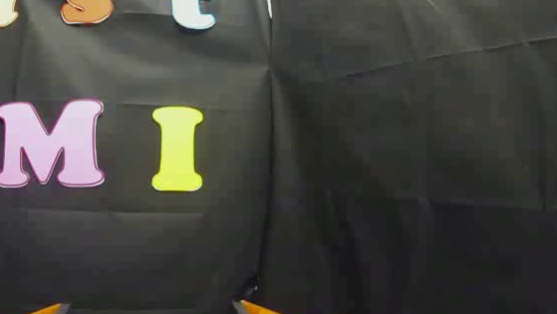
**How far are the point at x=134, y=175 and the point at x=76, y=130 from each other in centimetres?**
Roughly 25.7 centimeters

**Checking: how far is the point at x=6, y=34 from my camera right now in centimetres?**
Roughly 74.7 centimeters

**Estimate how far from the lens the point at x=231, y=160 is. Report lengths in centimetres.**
Roughly 109.8 centimeters

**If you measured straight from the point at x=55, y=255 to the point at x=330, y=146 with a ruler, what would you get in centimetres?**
Roughly 96.7 centimeters

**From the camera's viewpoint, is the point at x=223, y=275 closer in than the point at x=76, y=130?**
No

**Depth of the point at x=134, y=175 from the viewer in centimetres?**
Roughly 93.9 centimeters

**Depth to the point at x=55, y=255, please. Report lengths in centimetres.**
Roughly 79.5 centimeters

